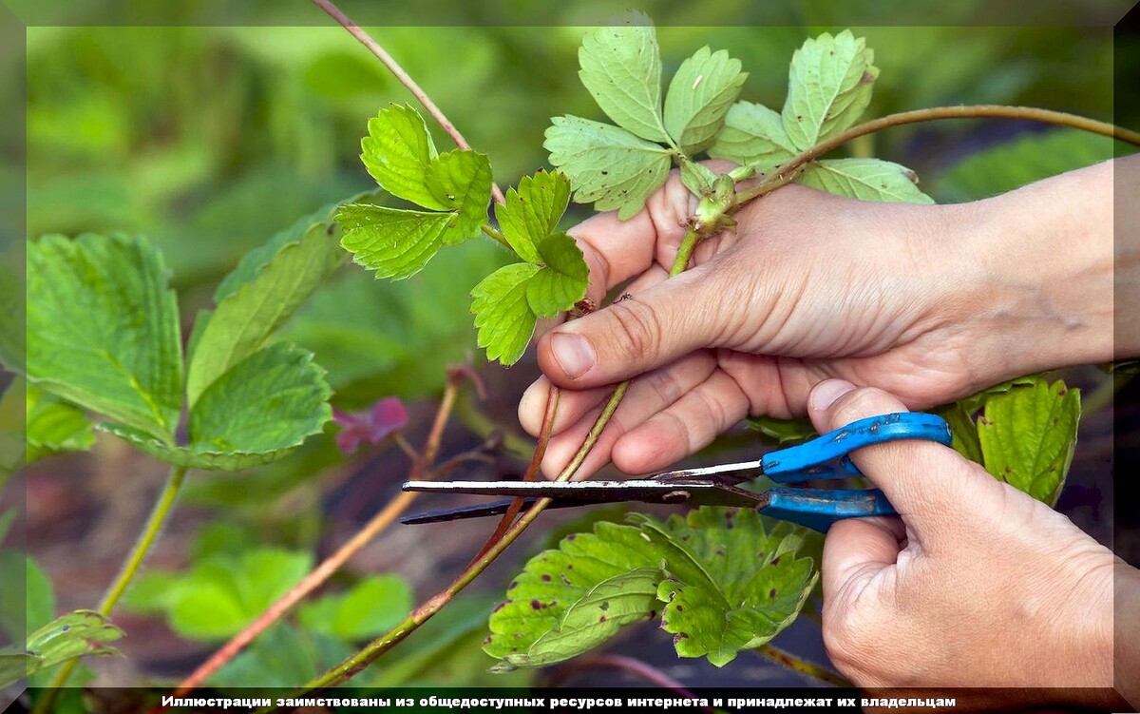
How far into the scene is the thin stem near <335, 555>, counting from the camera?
51.9 centimeters
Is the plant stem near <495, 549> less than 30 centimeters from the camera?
no
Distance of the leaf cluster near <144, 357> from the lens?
51.9 centimeters
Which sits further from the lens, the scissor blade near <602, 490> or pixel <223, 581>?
pixel <223, 581>
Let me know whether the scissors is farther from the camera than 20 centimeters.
yes
